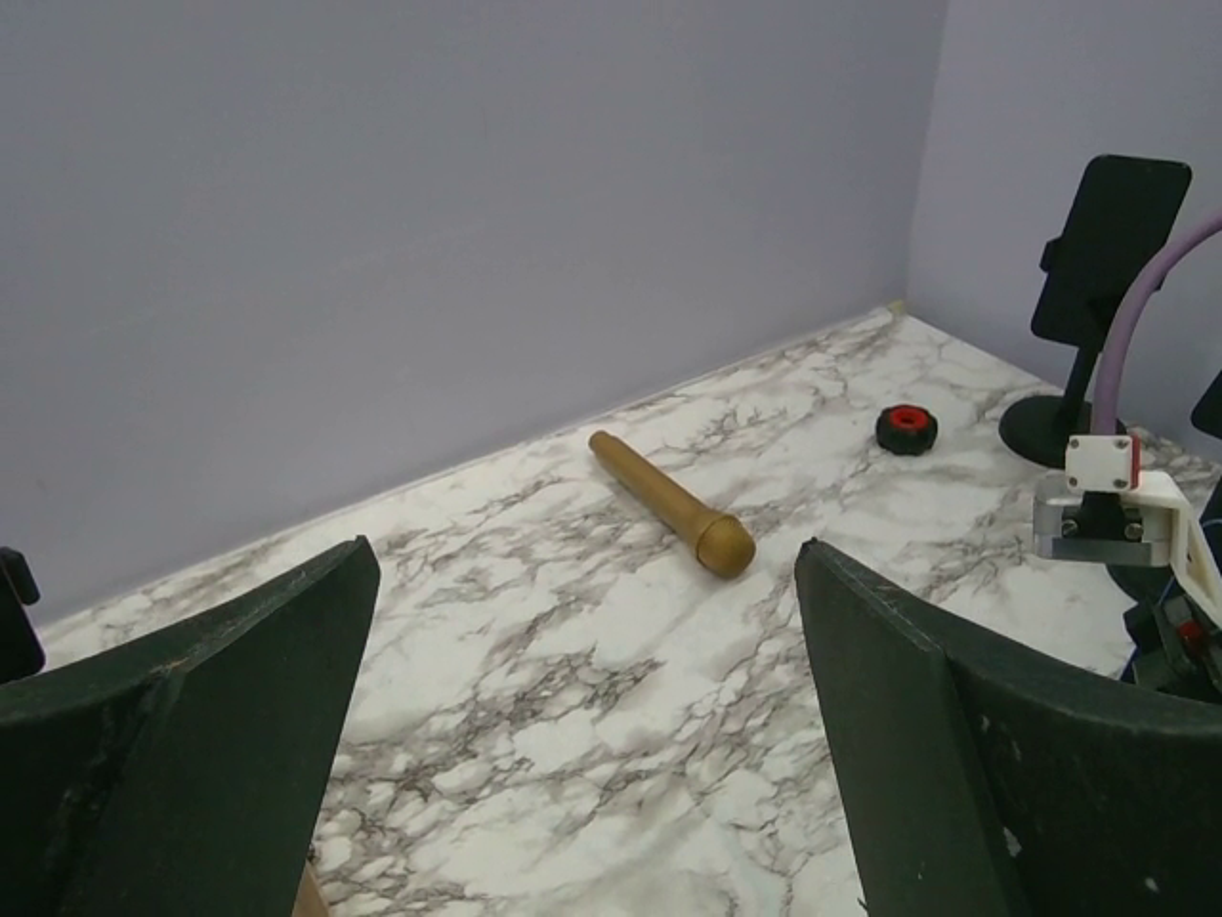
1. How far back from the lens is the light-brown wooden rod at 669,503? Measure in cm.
about 67.1cm
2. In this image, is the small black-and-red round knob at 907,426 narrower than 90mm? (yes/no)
yes
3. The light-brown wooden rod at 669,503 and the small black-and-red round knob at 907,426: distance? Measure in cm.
about 25.6cm
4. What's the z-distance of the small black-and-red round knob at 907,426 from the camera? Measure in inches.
about 28.8in
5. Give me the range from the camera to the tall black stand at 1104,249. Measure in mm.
about 583mm
